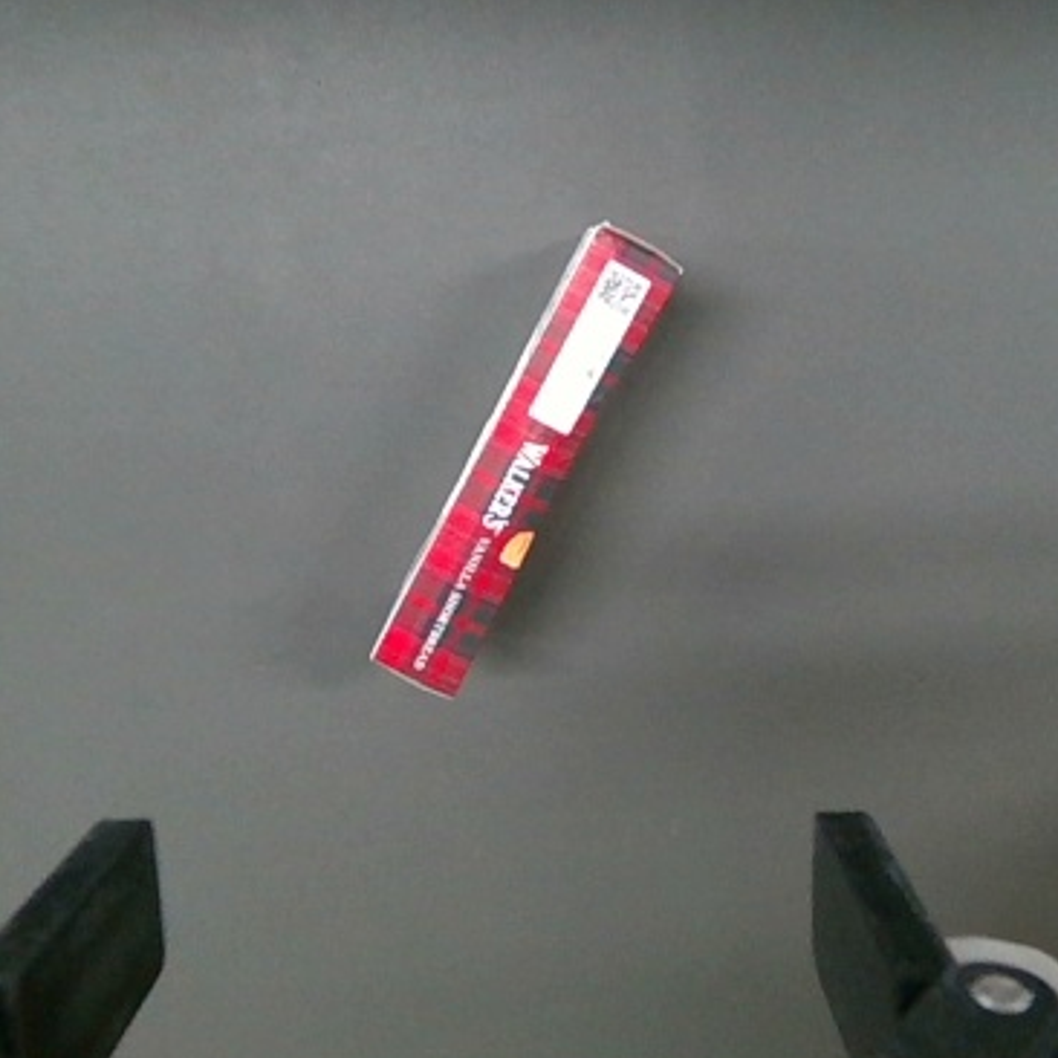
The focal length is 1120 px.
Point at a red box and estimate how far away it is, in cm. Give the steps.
Position in the image: (620, 281)
Edge pixels: (406, 678), (641, 240)
Span in the image = sqrt((641 - 406)**2 + (678 - 240)**2) = 497 px
True span ~ 21.7 cm
Depth = focal length * true span / span in the image = 1120 * 21.7 / 497 = 48.9 cm
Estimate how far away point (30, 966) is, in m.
0.11
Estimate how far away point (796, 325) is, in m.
0.55
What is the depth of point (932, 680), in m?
0.58
